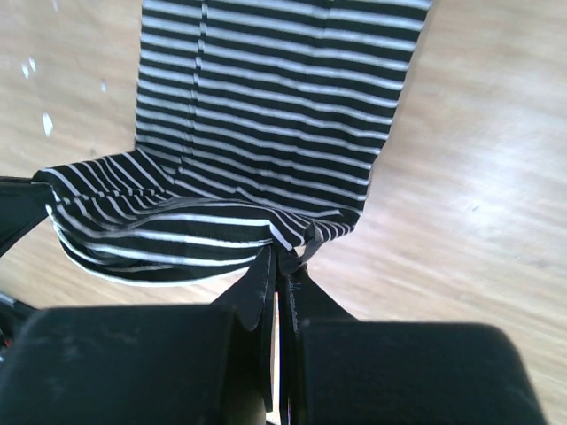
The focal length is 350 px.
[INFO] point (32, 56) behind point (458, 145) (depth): 67 mm
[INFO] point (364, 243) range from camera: 233 mm
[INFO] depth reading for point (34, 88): 271 mm
